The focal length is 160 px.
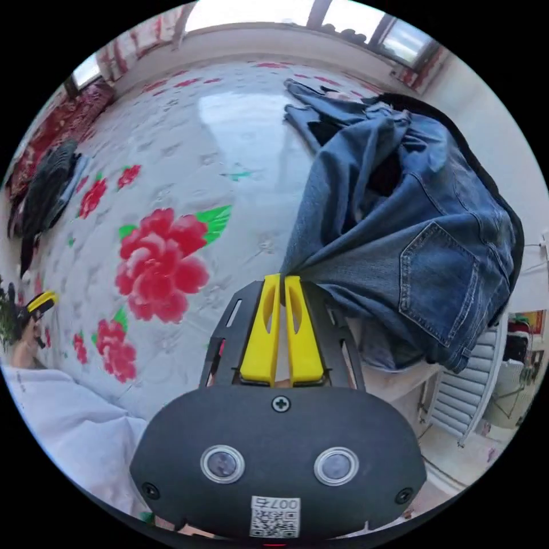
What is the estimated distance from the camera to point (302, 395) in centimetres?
4.6

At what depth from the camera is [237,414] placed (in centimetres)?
4.1
